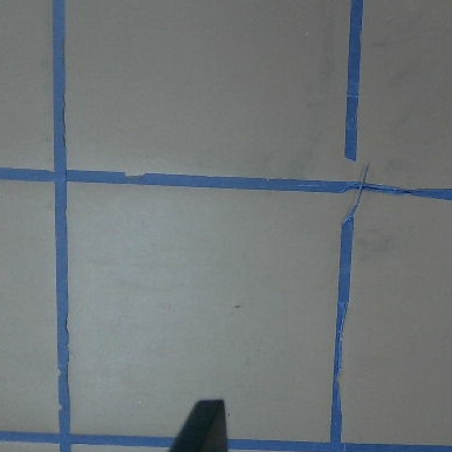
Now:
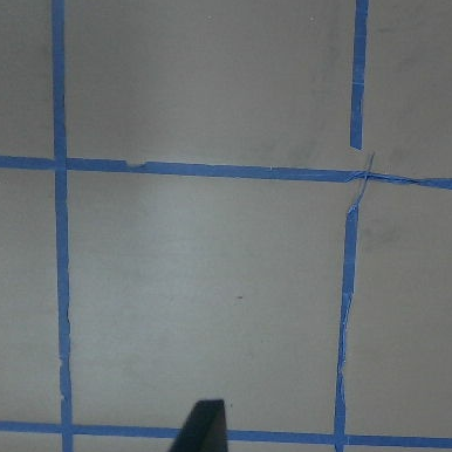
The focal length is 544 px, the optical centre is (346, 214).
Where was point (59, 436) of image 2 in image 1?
[57, 446]
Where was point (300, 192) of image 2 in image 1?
[296, 203]
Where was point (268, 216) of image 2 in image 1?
[265, 226]
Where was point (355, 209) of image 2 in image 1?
[350, 219]
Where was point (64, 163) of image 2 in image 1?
[64, 174]
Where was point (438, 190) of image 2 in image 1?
[432, 200]
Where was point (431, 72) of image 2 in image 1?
[424, 84]
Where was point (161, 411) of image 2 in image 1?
[158, 420]
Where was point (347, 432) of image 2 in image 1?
[343, 440]
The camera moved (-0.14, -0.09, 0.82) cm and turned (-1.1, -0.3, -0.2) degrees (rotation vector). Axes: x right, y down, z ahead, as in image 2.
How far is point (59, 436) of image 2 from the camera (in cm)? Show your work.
Same point in image 1: (57, 446)
Lens distortion: small
With the camera's turn undone = (57, 446) rotated by (1.1, 0.3, 0.2) degrees = (62, 432)
Parallax in y = 432 - 436 = -4 px, too small to triangulate
Depth ≈ 48.7 cm
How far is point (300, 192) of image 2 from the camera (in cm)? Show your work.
Same point in image 1: (296, 203)
Lens distortion: small
With the camera's turn undone = (296, 203) rotated by (1.1, 0.3, 0.2) degrees = (299, 192)
Parallax in x = 299 - 300 = -1 px, too small to triangulate
Depth ≈ 45.8 cm
